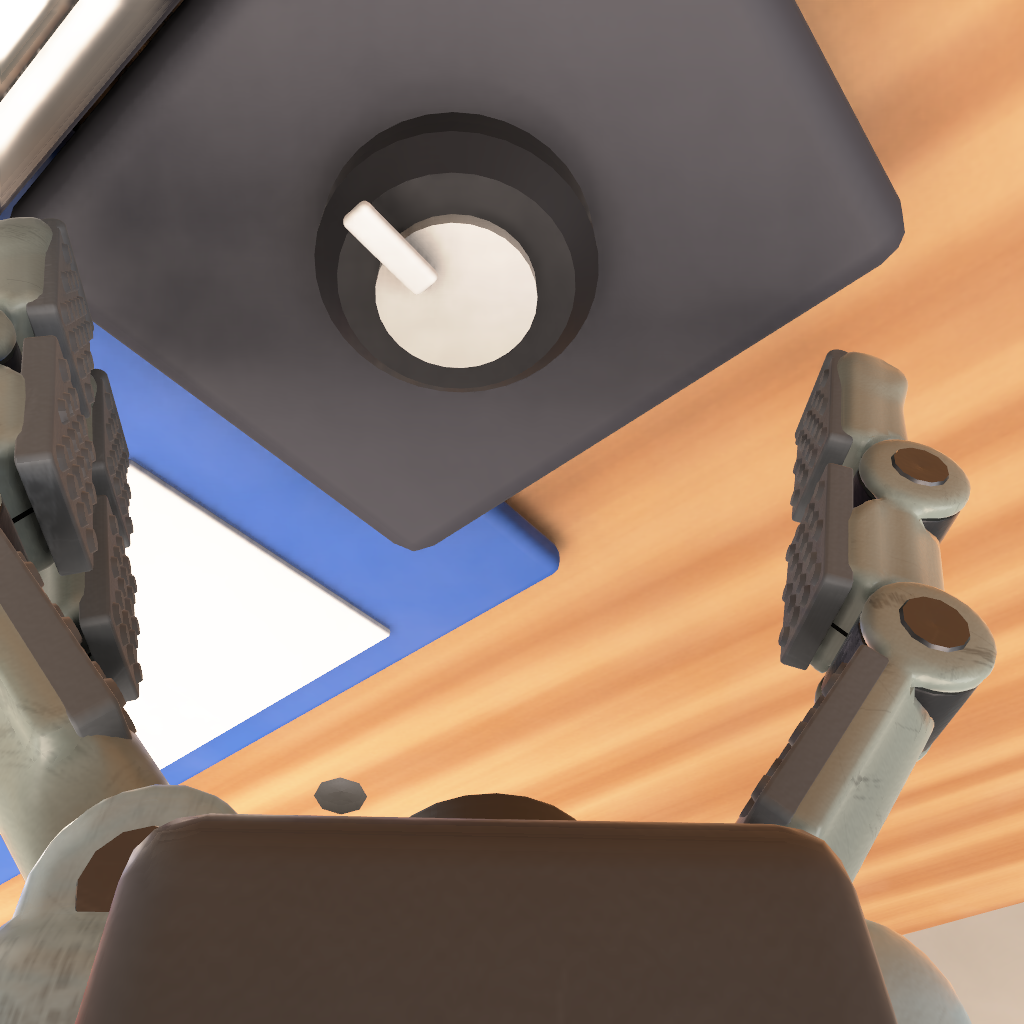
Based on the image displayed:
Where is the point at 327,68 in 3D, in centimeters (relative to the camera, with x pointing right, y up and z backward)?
(-2.8, 6.7, -13.0)

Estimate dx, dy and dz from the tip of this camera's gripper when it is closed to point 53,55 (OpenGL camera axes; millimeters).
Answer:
(-57, 40, 24)

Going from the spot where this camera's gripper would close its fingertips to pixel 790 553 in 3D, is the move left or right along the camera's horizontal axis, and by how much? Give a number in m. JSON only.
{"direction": "right", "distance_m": 0.049}

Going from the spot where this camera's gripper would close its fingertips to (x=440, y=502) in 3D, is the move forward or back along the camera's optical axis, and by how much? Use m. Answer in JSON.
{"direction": "forward", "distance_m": 0.048}

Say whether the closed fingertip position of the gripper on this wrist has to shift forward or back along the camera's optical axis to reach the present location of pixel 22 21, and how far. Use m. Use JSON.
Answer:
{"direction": "back", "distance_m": 0.034}

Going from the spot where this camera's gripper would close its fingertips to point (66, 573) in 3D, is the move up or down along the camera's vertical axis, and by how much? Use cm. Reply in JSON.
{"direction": "down", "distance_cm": 3.1}

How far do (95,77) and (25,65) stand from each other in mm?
11

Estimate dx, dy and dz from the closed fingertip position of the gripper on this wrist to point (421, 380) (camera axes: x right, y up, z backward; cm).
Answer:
(-0.9, 0.0, -1.0)

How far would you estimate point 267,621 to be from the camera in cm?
25.0

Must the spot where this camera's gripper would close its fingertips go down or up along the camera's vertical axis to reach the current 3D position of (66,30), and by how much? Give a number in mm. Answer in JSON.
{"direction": "up", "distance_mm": 43}

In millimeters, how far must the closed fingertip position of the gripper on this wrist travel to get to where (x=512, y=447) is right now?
40

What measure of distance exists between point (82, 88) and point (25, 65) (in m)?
0.010

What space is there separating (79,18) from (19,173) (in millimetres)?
29

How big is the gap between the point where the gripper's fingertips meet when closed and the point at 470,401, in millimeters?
29

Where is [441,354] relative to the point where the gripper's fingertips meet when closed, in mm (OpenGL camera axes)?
(-5, 3, -2)

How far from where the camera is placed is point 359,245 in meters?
0.136

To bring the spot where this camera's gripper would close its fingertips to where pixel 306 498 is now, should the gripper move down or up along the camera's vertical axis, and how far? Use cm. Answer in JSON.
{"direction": "down", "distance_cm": 2.0}

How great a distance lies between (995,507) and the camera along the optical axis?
0.799 ft

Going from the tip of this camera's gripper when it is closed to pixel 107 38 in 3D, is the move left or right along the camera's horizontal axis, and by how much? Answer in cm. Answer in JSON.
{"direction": "left", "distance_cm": 4.9}

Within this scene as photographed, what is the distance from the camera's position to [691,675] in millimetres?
297
